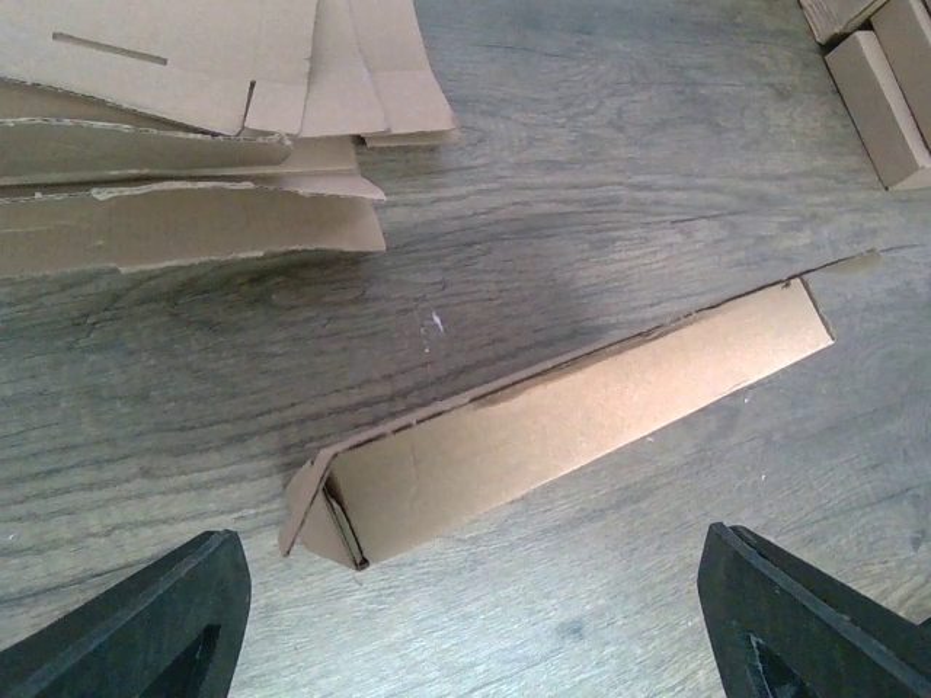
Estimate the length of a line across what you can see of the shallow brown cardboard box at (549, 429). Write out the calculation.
True size ≈ 3.1 cm
Edges: (524, 371), (568, 471)
Apparent size = √((568 − 524)² + (471 − 371)²) = 109 px
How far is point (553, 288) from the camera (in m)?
0.343
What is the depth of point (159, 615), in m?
0.069
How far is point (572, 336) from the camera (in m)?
0.338
